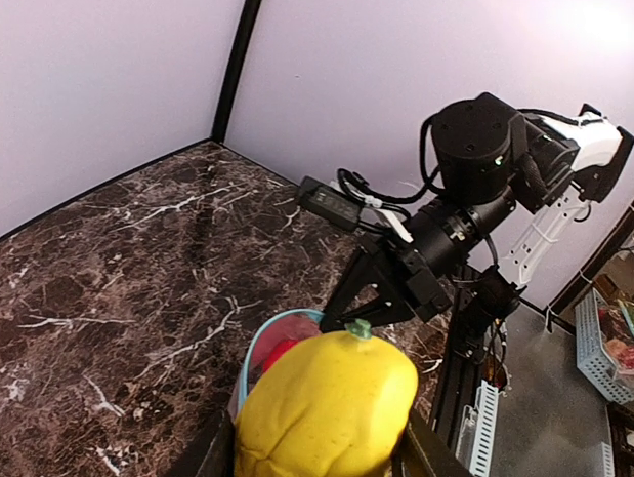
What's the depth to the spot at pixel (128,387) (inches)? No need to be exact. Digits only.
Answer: 14
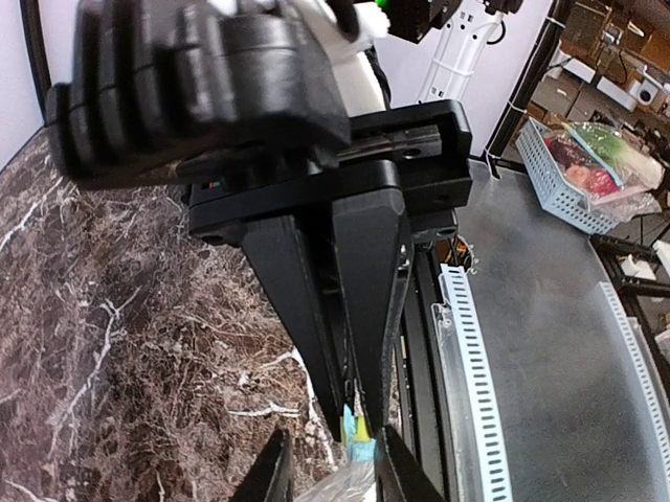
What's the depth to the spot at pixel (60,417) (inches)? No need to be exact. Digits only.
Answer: 11
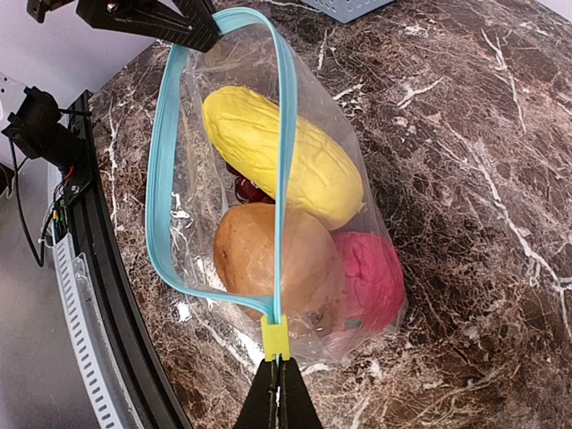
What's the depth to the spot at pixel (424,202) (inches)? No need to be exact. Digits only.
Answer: 9
